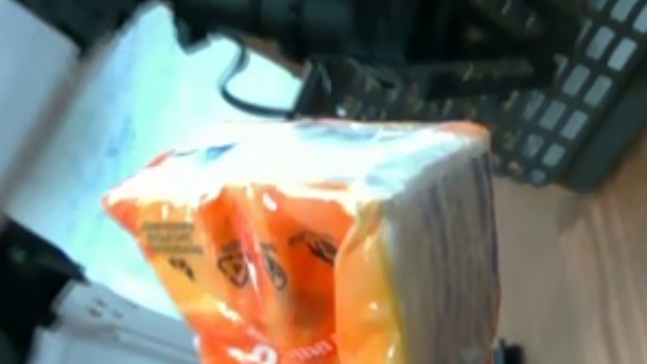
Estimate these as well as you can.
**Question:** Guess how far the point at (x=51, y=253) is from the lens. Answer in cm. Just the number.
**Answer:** 51.6

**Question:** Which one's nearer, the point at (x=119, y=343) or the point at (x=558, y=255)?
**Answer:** point at (x=119, y=343)

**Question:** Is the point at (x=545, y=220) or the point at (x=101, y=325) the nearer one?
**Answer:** point at (x=101, y=325)

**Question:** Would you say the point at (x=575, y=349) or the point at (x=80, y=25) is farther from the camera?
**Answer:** point at (x=575, y=349)

